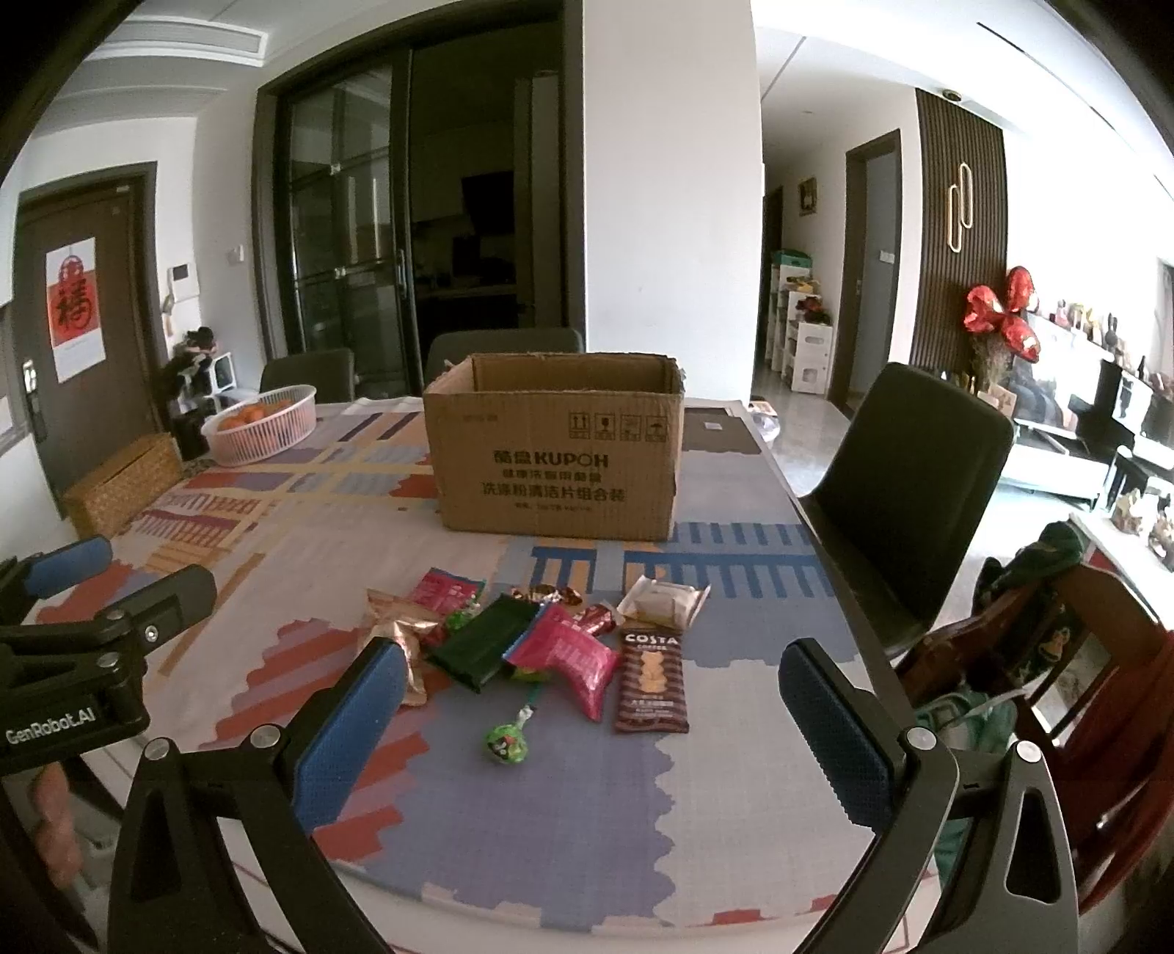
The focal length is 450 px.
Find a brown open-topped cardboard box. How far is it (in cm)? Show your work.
Location: (557, 448)
Edges: (428, 443), (681, 448)
Span in the image = sqrt((681 - 428)^2 + (448 - 443)^2) = 253 px
Real span: about 23.1 cm
Distance from the camera = focal length * real span / span in the image = 450 * 23.1 / 253 = 41.1 cm
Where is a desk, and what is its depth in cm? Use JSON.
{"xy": [734, 807], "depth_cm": 21.2}
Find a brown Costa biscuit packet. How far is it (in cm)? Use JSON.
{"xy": [652, 682], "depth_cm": 28.8}
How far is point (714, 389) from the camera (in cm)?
158.1
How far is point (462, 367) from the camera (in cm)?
47.5
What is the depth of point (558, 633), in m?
0.288
